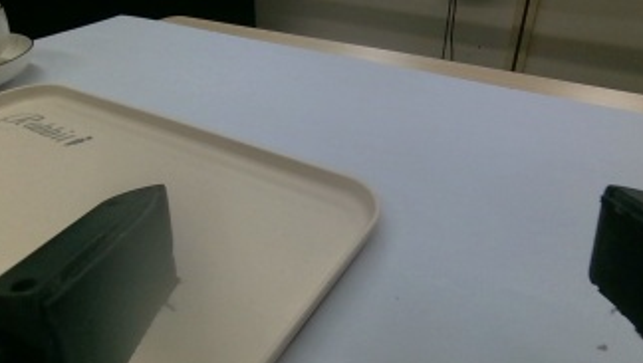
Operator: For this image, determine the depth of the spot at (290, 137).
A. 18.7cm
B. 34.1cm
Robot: B.
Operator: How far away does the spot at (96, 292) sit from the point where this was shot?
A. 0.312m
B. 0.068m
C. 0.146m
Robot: B.
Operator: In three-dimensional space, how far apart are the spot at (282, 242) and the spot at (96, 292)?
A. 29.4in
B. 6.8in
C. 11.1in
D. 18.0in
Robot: B.
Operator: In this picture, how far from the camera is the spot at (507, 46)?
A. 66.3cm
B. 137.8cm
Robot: B.
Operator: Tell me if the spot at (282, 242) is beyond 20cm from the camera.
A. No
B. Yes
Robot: B.
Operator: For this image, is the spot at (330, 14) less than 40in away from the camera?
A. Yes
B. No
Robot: B.
